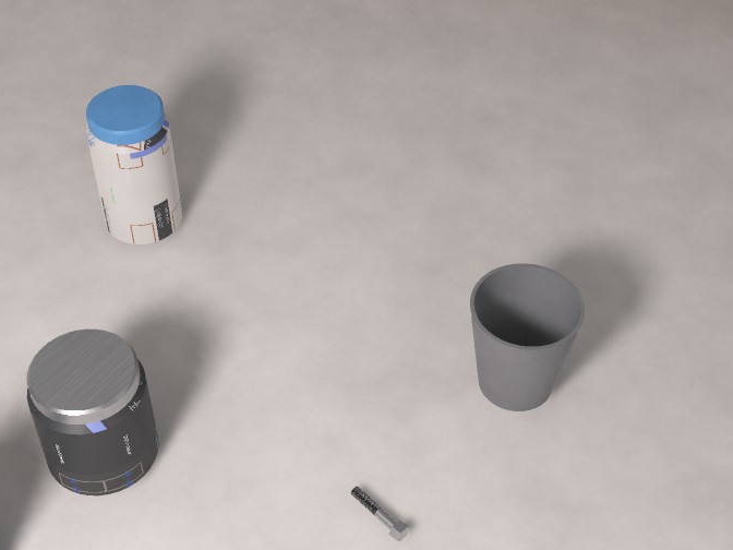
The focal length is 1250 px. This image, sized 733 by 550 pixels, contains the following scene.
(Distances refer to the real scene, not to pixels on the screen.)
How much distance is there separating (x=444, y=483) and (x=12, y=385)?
34.9cm

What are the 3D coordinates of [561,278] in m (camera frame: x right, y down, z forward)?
(0.148, 0.003, 0.947)

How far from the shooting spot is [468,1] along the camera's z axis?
1.345 m

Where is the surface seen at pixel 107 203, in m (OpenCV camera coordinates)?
(-0.220, -0.061, 1.063)

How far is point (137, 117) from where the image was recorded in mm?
1010

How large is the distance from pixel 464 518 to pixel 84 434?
0.911 ft

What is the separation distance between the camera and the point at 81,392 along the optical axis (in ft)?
2.816

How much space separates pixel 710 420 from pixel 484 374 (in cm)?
18.2

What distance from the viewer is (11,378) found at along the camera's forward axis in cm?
99.6

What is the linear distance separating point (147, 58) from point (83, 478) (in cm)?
52.4

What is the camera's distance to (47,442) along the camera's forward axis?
88.2cm

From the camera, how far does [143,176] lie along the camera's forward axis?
1032mm

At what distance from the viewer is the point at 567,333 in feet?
3.131

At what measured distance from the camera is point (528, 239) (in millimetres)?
1103

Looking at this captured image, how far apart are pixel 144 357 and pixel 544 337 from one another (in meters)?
0.322

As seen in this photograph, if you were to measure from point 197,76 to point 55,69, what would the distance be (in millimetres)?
144

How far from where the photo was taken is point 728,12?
1336mm

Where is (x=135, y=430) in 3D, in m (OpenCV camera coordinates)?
(-0.163, 0.110, 0.887)
